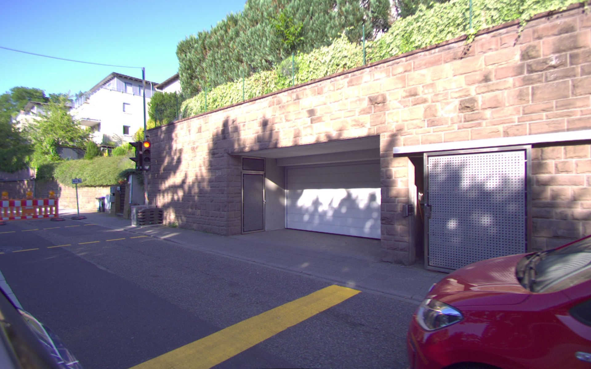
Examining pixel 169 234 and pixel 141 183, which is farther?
pixel 141 183

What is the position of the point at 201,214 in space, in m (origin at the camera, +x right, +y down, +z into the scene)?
(-2.97, 0.99, 10.21)

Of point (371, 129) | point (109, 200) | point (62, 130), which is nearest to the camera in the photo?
point (371, 129)

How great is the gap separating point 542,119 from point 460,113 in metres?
1.11

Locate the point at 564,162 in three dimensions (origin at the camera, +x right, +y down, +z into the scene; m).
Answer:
(3.77, -0.28, 4.23)

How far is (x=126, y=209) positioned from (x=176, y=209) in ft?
16.1

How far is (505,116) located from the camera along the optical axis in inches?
185

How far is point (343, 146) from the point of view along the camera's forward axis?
8.07 metres

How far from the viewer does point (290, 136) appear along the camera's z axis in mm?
7587

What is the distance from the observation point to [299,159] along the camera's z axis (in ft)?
33.1

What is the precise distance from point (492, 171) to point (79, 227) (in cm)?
1348

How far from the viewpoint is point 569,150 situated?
4184 millimetres

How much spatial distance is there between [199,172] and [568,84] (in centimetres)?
926

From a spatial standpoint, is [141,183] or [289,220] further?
[141,183]

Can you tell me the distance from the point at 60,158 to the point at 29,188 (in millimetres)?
3876

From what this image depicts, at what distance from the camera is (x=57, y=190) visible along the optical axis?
24788 mm

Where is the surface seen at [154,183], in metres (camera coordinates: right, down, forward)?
(-5.52, 0.01, 12.46)

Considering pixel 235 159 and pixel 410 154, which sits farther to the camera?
pixel 235 159

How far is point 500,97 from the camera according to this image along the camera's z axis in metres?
4.73

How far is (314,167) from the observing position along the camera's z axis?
10213 mm

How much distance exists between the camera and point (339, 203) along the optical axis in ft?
31.2

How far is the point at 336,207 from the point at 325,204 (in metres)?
0.41

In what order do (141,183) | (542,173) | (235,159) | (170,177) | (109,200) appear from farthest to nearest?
(109,200), (141,183), (170,177), (235,159), (542,173)
